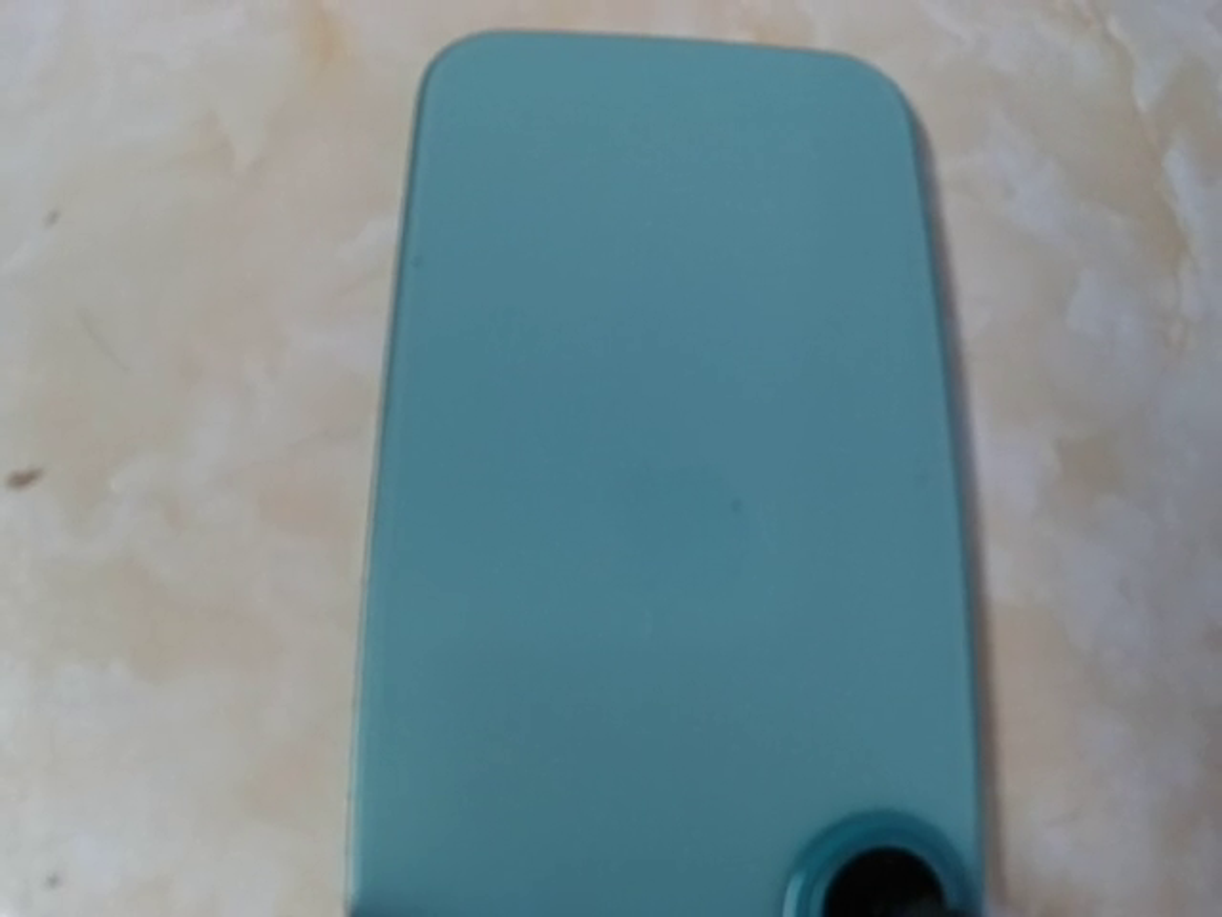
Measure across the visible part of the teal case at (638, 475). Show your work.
Real size ≈ 7.3 cm
Endpoints: (379, 475), (955, 475)
Size in the image = 955 - 379 = 576 px
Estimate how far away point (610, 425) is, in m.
0.120
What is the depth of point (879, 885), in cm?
10.1
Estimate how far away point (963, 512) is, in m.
0.122
